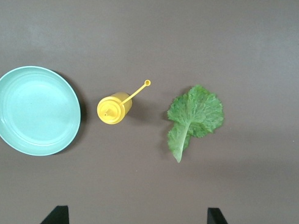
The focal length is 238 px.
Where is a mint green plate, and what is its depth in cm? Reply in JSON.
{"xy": [35, 110], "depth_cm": 53.4}
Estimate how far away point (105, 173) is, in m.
0.57
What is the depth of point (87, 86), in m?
0.53
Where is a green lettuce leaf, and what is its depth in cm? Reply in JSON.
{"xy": [194, 116], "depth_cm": 52.3}
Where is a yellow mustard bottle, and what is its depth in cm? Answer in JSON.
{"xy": [113, 107], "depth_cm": 38.7}
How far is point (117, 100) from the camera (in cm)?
39.5
